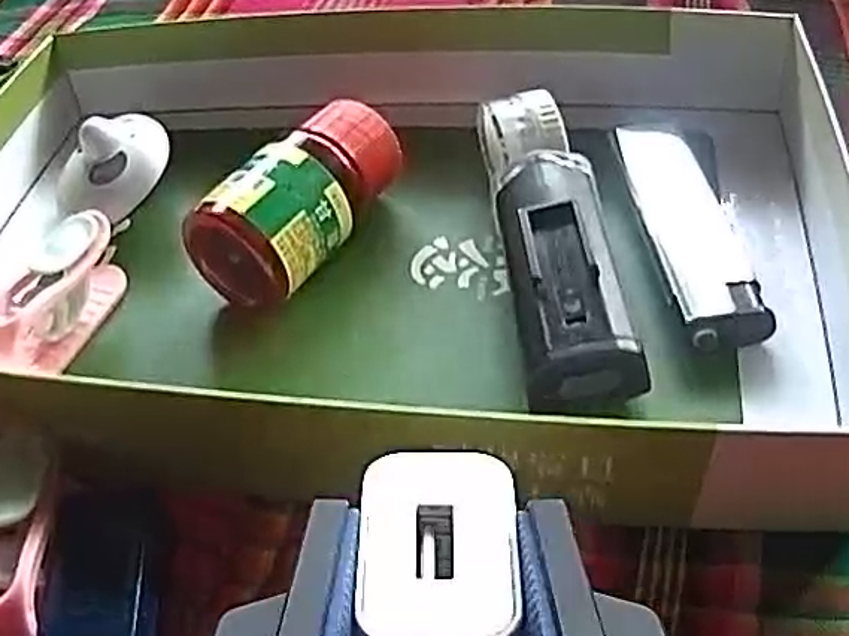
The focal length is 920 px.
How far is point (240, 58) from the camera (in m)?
0.281
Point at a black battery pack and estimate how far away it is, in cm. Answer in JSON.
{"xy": [569, 284], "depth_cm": 19.6}
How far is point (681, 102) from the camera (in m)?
0.267
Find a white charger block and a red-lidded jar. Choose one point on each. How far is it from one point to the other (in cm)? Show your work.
White charger block: pixel (437, 545), depth ≈ 11.3 cm
Red-lidded jar: pixel (293, 209), depth ≈ 21.3 cm
Gap in the image plane ≈ 6.1 cm
Depth gap = 21.3 − 11.3 = 10.0 cm
Straight-line distance = √(gap in the image plane² + depth gap²) = √(6.1² + 10.0²) = 11.7 cm
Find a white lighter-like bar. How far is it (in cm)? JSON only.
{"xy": [688, 239], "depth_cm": 21.6}
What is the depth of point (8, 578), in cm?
16.2
